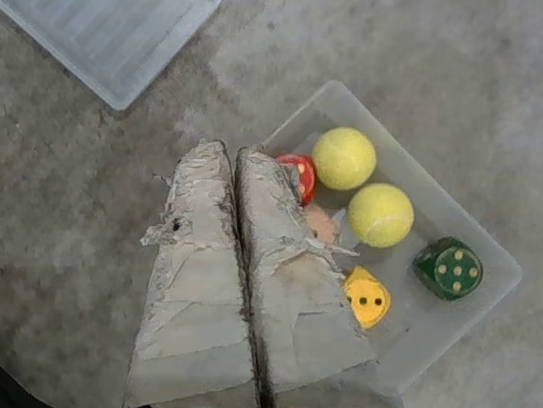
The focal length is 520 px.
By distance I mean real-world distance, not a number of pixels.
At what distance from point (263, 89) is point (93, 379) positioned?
0.376 m

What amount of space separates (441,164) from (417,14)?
0.171 m

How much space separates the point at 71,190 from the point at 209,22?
9.81 inches

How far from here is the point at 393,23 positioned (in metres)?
0.608

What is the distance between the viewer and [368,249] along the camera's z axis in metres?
0.591

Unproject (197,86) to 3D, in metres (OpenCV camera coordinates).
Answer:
(-0.086, -0.134, 0.582)

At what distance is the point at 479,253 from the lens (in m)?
0.553

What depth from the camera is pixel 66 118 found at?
565 mm

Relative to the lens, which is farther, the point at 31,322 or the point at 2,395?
the point at 31,322

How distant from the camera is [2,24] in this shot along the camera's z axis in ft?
1.849

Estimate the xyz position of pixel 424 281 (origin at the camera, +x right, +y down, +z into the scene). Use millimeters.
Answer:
(155, 80, 572)

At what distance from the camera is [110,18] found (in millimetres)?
576

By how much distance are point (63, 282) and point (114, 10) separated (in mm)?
318

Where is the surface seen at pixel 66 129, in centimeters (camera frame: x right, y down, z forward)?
(-23.5, -8.5, 56.5)

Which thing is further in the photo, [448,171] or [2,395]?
[448,171]

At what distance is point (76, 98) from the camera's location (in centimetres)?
56.8

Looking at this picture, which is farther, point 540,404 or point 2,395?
point 540,404

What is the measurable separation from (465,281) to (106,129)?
1.343ft

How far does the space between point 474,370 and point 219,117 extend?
1.272 ft

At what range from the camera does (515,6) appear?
623 mm

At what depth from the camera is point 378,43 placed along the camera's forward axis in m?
0.605
